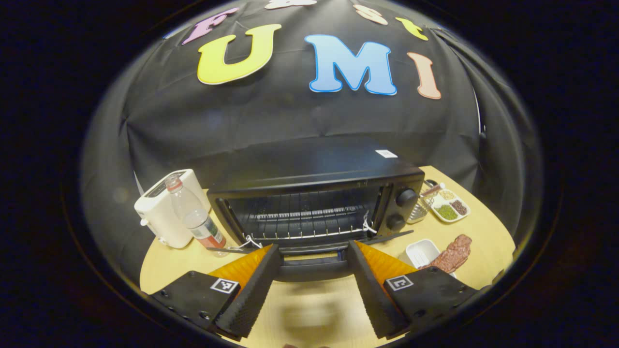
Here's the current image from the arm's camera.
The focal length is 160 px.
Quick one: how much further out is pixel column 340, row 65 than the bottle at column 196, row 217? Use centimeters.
18.4cm.
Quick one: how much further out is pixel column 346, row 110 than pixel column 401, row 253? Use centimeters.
23.1cm.
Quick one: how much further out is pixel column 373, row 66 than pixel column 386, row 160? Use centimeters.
15.5cm.
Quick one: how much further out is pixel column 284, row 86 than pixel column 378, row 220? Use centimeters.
17.6cm.
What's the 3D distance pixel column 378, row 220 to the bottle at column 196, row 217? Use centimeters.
32.6cm.
